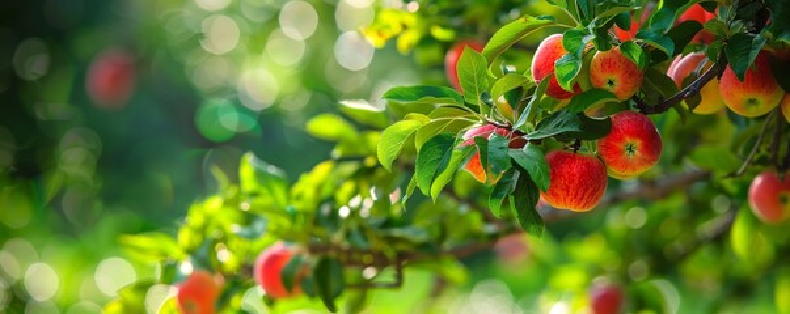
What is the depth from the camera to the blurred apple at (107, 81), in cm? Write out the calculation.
Edges: (110, 48), (110, 108)
Physical span across the line of sight ≈ 18.3 cm
Apparent span = 108 - 48 = 60 px
Focal length ≈ 2080 px
Depth = focal length · physical span / apparent span = 2080 · 18.3 / 60 = 634.4 cm
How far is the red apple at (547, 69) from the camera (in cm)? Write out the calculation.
Edges: (545, 38), (565, 99)
Physical span across the line of sight ≈ 7.3 cm
Apparent span = √((565 - 545)² + (99 - 38)²) = 64 px
Depth = focal length · physical span / apparent span = 2080 · 7.3 / 64 = 237.2 cm
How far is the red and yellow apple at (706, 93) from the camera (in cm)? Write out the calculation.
Edges: (680, 55), (718, 111)
Physical span across the line of sight ≈ 8.2 cm
Apparent span = √((718 - 680)² + (111 - 55)²) = 68 px
Depth = focal length · physical span / apparent span = 2080 · 8.2 / 68 = 250.8 cm
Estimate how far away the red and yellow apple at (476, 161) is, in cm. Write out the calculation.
Edges: (464, 170), (509, 129)
Physical span across the line of sight ≈ 6.8 cm
Apparent span = √((509 - 464)² + (170 - 129)²) = 61 px
Depth = focal length · physical span / apparent span = 2080 · 6.8 / 61 = 231.9 cm
